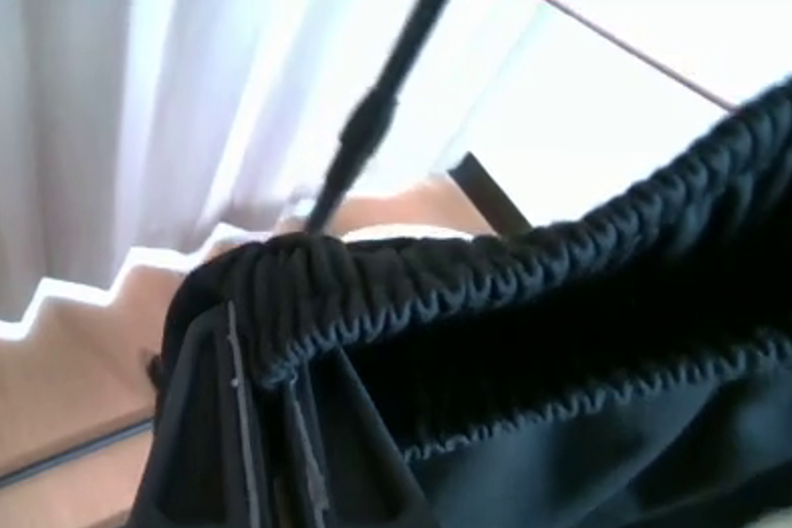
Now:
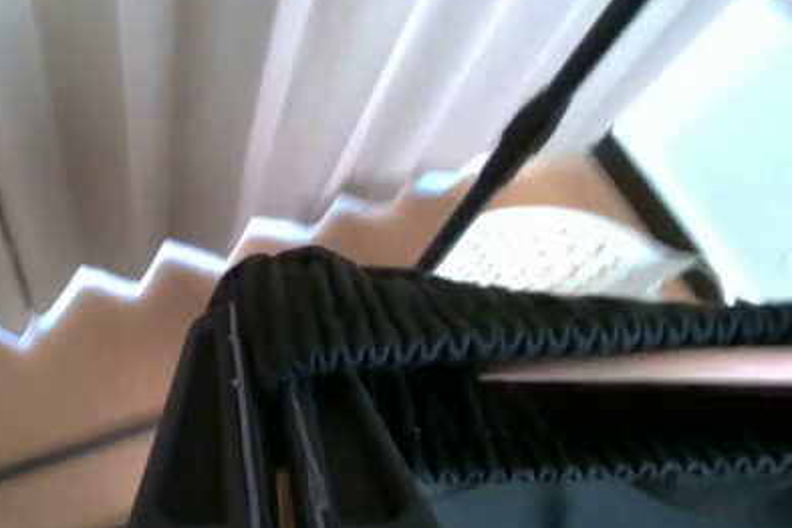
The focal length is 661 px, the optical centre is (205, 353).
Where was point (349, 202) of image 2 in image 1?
[231, 229]
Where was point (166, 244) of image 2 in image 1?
[44, 282]
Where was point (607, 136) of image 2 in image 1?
[466, 160]
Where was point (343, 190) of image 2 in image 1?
[223, 216]
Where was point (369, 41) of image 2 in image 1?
[228, 63]
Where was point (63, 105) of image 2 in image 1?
out of view
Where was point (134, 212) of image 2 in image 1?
[5, 248]
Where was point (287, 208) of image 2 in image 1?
[164, 237]
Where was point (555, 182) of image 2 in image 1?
[426, 204]
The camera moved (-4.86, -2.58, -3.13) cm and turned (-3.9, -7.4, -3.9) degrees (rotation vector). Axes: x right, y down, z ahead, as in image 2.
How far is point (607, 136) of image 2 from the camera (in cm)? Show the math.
Same point in image 1: (466, 160)
Lens distortion: small
Without the rotation = (466, 160) rotated by (3.9, 7.4, 3.9) degrees = (594, 119)
Disparity in y = 119 - 136 = -17 px
Pixels from centre = 119 - 353 = -234 px
Depth = (focal length * move down - pixels from centre * move ahead) / disparity = (661 * (-2.58) - (-234) * (-3.13)) / (-17) = (-1705.38 - 732.42) / (-17) = -2437.8 / (-17) = 143.4 cm
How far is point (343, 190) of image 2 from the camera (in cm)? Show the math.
Same point in image 1: (223, 216)
Lens distortion: small
Without the rotation = (223, 216) rotated by (3.9, 7.4, 3.9) degrees = (321, 171)
Disparity in x = 321 - 343 = -22 px
Pixels from centre = 321 - 205 = 116 px
Depth = (focal length * move right - pixels from centre * move ahead) / disparity = (661 * (-4.86) - 116 * (-3.13)) / (-22) = (-3212.46 - (-363.08)) / (-22) = -2849.38 / (-22) = 129.5 cm
